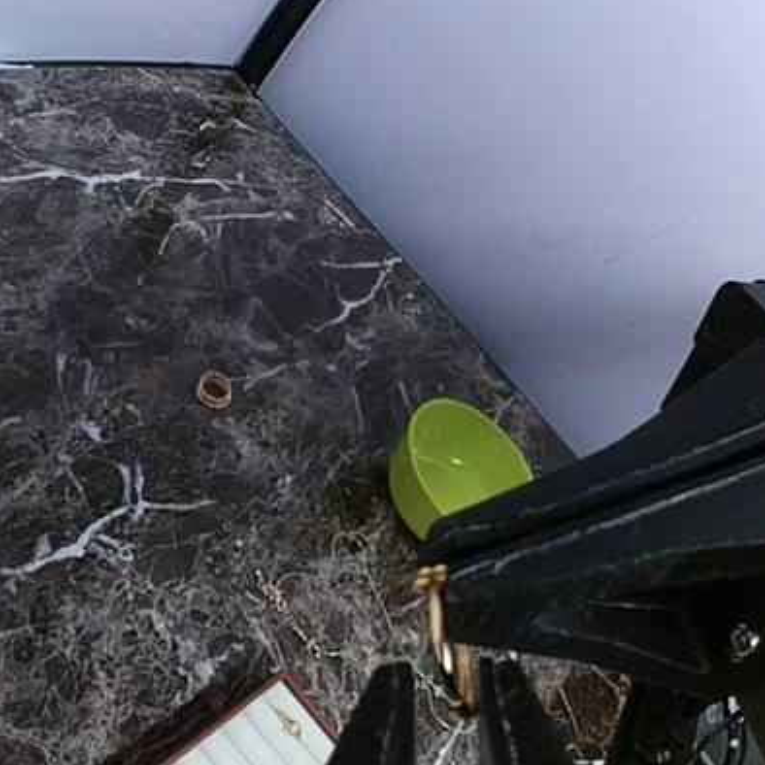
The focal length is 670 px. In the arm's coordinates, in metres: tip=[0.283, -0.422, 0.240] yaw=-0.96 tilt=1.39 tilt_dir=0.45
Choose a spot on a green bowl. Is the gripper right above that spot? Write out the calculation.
Green bowl: pixel (455, 459)
Where the gripper would land: below the image
Gap right in the image ≈ 0.171 m
Gap up in the image ≈ 0.279 m
Image right, in the arm's axes = (cos(yaw), sin(yaw)) = (cos(-0.96), sin(-0.96)) = (0.574, -0.819)
Image up, in the arm's axes = (-sin(yaw), cos(yaw)) = (0.819, 0.574)
Move = gap right × image right + gap up × image up = 0.171 × (0.574, -0.819) + 0.279 × (0.819, 0.574) = (0.327, 0.020) m
New position = tip + move = (0.283, -0.422) + (0.327, 0.020) = (0.610, -0.402) m
Length of the move = √(0.327² + 0.020²) = 0.328 m
Lined up (within 0.02 m)? 0.328 ≥ 0.02, so no
